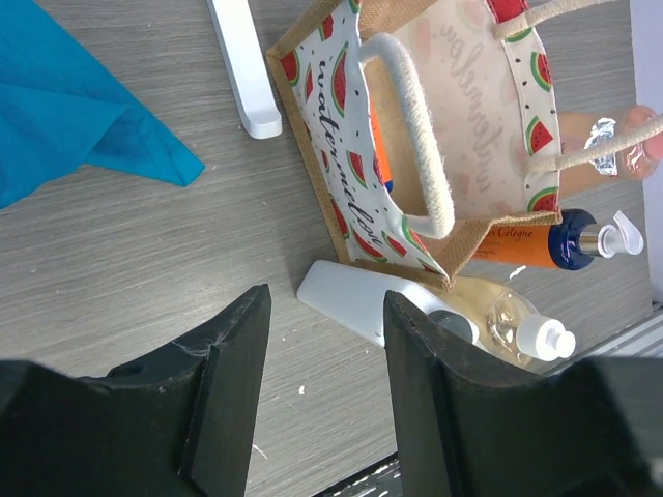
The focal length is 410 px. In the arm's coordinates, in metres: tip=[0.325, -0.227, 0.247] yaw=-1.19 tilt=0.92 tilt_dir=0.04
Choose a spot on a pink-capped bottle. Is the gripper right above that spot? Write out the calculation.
Pink-capped bottle: pixel (583, 129)
Where the gripper would land: (221, 260)
Error right in the picture ~ 0.289 m
Error up in the picture ~ 0.119 m
Picture right, in the arm's axes = (cos(yaw), sin(yaw)) = (cos(-1.19), sin(-1.19)) = (0.372, -0.928)
Picture up, in the arm's axes = (-sin(yaw), cos(yaw)) = (0.928, 0.372)
Move = error right * picture right + error up * picture up = 0.289 * (0.372, -0.928) + 0.119 * (0.928, 0.372) = (0.218, -0.224) m
Target = tip + move = (0.325, -0.227) + (0.218, -0.224) = (0.543, -0.451) m
Distance to move = sqrt(0.218**2 + (-0.224)**2) = 0.313 m
Lined up (within 0.02 m)? 0.313 >= 0.02, so no
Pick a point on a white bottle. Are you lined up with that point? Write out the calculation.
White bottle: pixel (344, 292)
Where the gripper would land: (221, 260)
Error right in the picture ~ 0.076 m
Error up in the picture ~ -0.020 m
Picture right, in the arm's axes = (cos(yaw), sin(yaw)) = (cos(-1.19), sin(-1.19)) = (0.372, -0.928)
Picture up, in the arm's axes = (-sin(yaw), cos(yaw)) = (0.928, 0.372)
Move = error right * picture right + error up * picture up = 0.076 * (0.372, -0.928) + (-0.020) * (0.928, 0.372) = (0.010, -0.078) m
Target = tip + move = (0.325, -0.227) + (0.010, -0.078) = (0.335, -0.305) m
Distance to move = sqrt(0.010**2 + (-0.078)**2) = 0.079 m
Lined up (within 0.02 m)? 0.079 >= 0.02, so no
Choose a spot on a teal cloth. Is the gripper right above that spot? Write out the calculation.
Teal cloth: pixel (67, 114)
Where the gripper would land: (221, 260)
Error right in the picture ~ -0.113 m
Error up in the picture ~ 0.107 m
Picture right, in the arm's axes = (cos(yaw), sin(yaw)) = (cos(-1.19), sin(-1.19)) = (0.372, -0.928)
Picture up, in the arm's axes = (-sin(yaw), cos(yaw)) = (0.928, 0.372)
Move = error right * picture right + error up * picture up = -0.113 * (0.372, -0.928) + 0.107 * (0.928, 0.372) = (0.057, 0.145) m
Target = tip + move = (0.325, -0.227) + (0.057, 0.145) = (0.382, -0.082) m
Distance to move = sqrt(0.057**2 + 0.145**2) = 0.156 m
Lined up (within 0.02 m)? 0.156 >= 0.02, so no
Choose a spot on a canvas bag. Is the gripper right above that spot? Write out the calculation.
Canvas bag: pixel (457, 85)
Where the gripper would land: (221, 260)
Error right in the picture ~ 0.196 m
Error up in the picture ~ 0.162 m
Picture right, in the arm's axes = (cos(yaw), sin(yaw)) = (cos(-1.19), sin(-1.19)) = (0.372, -0.928)
Picture up, in the arm's axes = (-sin(yaw), cos(yaw)) = (0.928, 0.372)
Move = error right * picture right + error up * picture up = 0.196 * (0.372, -0.928) + 0.162 * (0.928, 0.372) = (0.223, -0.122) m
Target = tip + move = (0.325, -0.227) + (0.223, -0.122) = (0.548, -0.349) m
Distance to move = sqrt(0.223**2 + (-0.122)**2) = 0.254 m
Lined up (within 0.02 m)? 0.254 >= 0.02, so no
